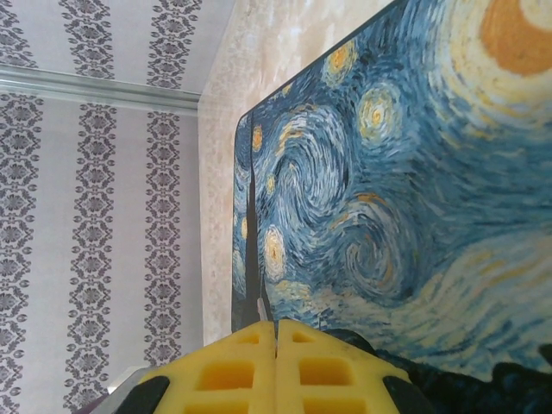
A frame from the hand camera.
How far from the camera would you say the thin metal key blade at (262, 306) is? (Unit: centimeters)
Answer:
About 14.9 cm.
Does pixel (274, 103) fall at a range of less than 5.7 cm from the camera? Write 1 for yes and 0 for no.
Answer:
0
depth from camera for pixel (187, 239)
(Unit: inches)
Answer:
About 29.1 in.
